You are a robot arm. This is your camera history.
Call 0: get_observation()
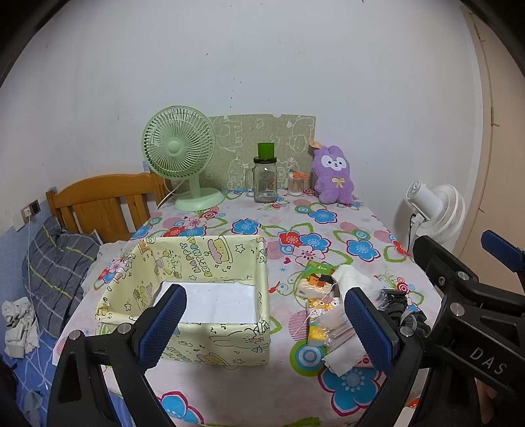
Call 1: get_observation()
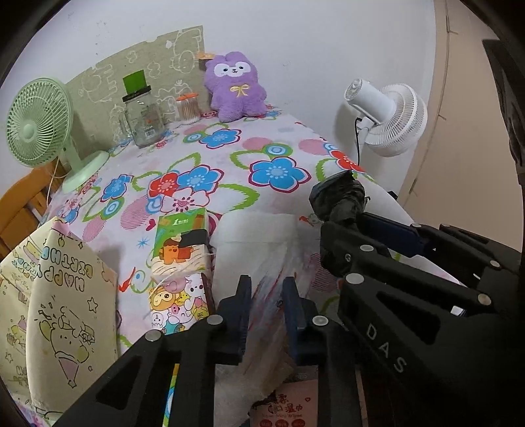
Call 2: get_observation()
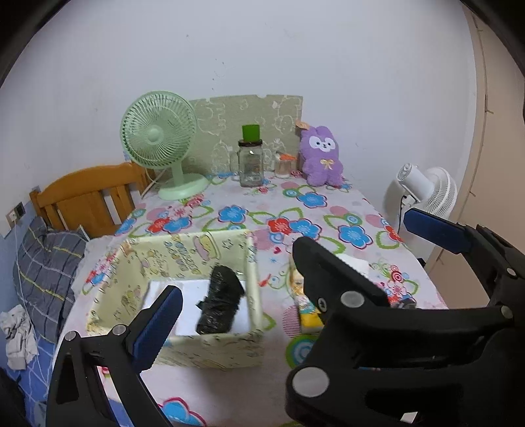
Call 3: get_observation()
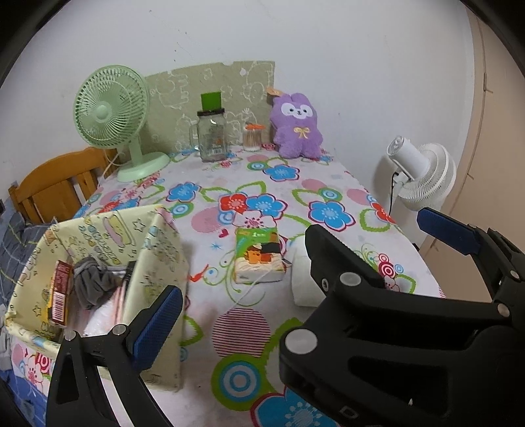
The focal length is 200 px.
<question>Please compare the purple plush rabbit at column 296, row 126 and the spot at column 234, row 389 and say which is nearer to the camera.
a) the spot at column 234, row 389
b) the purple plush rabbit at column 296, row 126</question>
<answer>a</answer>
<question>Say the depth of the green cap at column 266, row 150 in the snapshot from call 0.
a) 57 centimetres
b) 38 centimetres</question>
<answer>a</answer>
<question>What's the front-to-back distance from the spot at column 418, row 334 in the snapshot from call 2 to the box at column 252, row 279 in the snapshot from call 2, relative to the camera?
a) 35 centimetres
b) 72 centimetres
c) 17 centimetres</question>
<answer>c</answer>
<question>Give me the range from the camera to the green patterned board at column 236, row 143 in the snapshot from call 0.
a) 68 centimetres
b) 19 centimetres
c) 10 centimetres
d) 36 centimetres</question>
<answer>a</answer>
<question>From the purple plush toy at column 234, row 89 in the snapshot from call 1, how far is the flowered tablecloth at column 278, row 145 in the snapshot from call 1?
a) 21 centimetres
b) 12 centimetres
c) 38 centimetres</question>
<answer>a</answer>
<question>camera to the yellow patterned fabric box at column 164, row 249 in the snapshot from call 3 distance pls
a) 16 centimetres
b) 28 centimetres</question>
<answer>a</answer>
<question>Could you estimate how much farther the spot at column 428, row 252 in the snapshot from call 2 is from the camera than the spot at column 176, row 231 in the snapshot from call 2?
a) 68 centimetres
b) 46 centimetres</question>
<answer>a</answer>
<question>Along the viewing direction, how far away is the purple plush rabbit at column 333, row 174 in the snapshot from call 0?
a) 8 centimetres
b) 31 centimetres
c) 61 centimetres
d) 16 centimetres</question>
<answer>c</answer>
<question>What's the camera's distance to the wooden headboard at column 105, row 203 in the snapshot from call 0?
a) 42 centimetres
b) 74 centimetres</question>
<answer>b</answer>
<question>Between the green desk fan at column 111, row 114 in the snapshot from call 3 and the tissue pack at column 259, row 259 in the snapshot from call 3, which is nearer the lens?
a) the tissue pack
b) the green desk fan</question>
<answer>a</answer>
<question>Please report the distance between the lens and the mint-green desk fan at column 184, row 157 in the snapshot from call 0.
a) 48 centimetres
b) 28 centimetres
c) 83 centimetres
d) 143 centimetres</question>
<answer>a</answer>
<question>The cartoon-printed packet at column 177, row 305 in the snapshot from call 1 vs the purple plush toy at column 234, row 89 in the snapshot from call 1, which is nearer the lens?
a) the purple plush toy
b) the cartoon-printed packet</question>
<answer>b</answer>
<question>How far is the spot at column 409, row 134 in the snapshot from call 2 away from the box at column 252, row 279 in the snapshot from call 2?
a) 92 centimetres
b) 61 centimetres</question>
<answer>a</answer>
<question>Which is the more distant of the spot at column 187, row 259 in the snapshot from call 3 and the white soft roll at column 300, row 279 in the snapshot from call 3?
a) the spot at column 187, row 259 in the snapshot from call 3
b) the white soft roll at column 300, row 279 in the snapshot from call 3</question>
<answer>a</answer>
